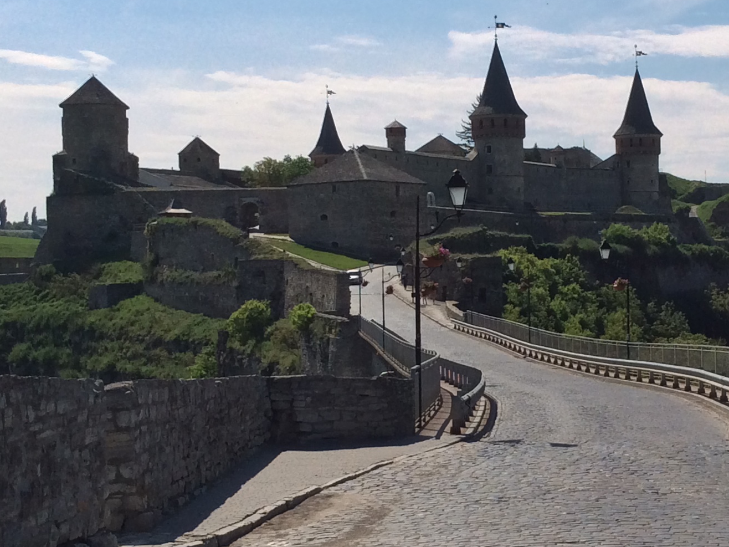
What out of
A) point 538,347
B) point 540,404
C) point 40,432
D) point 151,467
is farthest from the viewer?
point 538,347

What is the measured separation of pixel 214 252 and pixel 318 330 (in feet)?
78.5

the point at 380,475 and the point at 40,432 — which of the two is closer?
the point at 40,432

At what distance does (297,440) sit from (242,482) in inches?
198

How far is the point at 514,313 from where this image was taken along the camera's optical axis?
68.3 metres

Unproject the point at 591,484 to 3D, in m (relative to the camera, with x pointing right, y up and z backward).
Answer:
(2.79, -2.59, -15.61)

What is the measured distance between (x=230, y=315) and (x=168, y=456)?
55.6m

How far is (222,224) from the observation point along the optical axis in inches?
3026

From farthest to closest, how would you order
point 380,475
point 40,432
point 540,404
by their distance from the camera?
point 540,404 → point 380,475 → point 40,432

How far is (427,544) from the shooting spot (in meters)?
11.5

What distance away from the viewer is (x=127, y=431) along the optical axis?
38.5 feet

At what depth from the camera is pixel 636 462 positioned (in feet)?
59.2

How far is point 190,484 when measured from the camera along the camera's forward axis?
14.4 metres

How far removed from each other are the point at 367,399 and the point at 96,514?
36.6 ft

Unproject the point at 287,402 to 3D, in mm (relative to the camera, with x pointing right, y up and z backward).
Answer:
(-1231, -2086, -20882)

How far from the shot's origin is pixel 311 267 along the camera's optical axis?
62.7 metres

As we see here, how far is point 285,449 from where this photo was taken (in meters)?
20.2

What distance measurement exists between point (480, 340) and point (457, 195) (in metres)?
26.6

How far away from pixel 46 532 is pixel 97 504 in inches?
45.9

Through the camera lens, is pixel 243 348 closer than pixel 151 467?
No

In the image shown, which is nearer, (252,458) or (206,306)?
(252,458)

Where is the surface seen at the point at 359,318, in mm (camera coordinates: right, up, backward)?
(-186, -1719, -48640)

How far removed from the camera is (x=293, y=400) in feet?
68.6
